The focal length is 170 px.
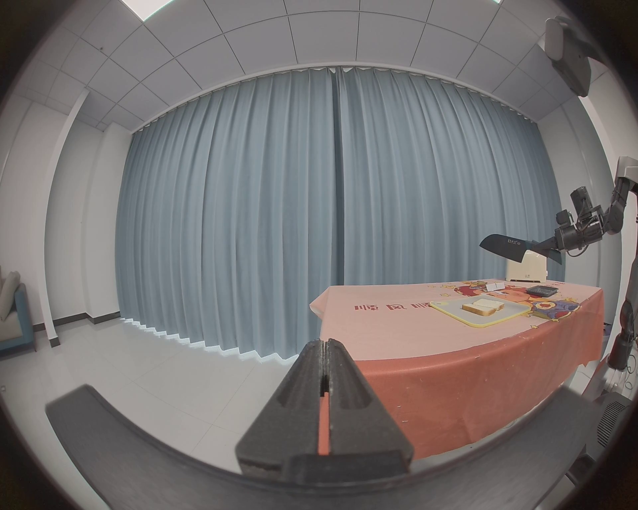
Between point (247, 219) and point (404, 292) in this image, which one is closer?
point (404, 292)

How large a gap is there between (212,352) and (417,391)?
1.762 meters

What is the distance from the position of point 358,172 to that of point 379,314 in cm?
118.0

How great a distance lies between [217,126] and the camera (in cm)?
134.7

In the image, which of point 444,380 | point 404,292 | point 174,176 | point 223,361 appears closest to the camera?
point 444,380

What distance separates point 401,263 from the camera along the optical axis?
120.9 cm

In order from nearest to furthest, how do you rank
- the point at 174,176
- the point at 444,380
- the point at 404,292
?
1. the point at 444,380
2. the point at 404,292
3. the point at 174,176

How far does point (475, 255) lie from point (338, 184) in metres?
1.317

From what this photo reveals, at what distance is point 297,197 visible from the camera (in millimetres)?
1290

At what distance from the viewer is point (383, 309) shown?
17.13 inches

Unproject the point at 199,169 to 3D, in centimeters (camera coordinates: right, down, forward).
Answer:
(-113.4, -81.8, 135.8)

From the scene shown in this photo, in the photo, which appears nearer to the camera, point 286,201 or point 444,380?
point 444,380

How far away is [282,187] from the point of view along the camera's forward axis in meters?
1.269

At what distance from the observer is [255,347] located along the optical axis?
1.394 m

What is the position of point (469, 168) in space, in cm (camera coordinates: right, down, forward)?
(135.8, -77.3, 114.3)

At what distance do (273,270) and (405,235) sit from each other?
104.9 centimetres

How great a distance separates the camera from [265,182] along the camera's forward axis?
4.286 feet

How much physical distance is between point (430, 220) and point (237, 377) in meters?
1.907

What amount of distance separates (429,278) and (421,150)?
3.505 feet

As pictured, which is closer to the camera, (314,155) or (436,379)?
(436,379)

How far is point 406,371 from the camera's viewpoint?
0.172 meters

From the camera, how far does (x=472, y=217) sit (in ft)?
3.817

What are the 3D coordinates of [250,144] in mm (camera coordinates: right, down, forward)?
(-605, -979, 1329)
